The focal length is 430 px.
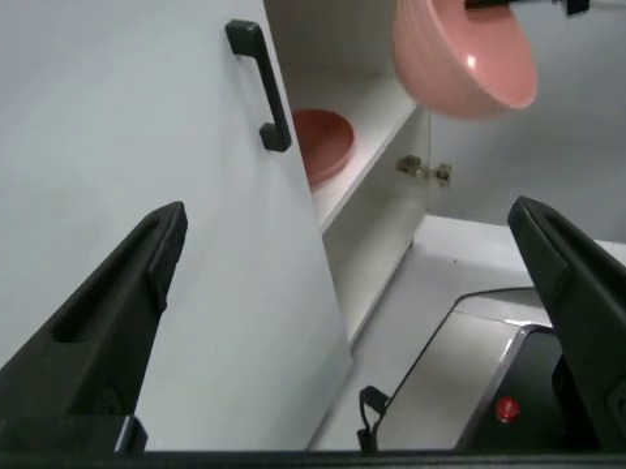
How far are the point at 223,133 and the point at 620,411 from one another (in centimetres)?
26.1

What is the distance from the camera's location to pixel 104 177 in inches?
8.85

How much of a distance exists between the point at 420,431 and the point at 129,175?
1.454 ft

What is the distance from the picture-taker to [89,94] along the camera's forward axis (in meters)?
0.21

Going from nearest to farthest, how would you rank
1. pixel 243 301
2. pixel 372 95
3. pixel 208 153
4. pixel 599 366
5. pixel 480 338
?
1. pixel 599 366
2. pixel 208 153
3. pixel 243 301
4. pixel 480 338
5. pixel 372 95

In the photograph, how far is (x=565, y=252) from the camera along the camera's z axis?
0.10 metres

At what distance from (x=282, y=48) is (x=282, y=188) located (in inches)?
19.46

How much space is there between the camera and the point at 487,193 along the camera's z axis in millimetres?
791

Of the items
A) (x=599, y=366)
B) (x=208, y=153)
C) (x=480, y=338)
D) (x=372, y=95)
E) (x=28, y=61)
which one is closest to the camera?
(x=599, y=366)

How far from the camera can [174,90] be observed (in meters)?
0.25

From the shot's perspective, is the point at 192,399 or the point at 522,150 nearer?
the point at 192,399

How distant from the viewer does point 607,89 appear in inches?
23.50

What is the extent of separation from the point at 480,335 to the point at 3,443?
1.904 ft

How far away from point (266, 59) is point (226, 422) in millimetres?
308

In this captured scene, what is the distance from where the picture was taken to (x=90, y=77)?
0.20m

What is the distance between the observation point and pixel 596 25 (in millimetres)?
549

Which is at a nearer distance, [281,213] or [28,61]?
[28,61]

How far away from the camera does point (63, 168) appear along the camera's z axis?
205 mm

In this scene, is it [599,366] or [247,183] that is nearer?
[599,366]

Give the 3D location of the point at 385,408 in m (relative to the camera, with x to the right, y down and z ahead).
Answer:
(0.092, 0.221, 0.535)

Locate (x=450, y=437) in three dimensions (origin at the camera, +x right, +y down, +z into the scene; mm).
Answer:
(161, 238, 492)

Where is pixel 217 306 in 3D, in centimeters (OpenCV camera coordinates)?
(-7.4, 5.6, 33.0)
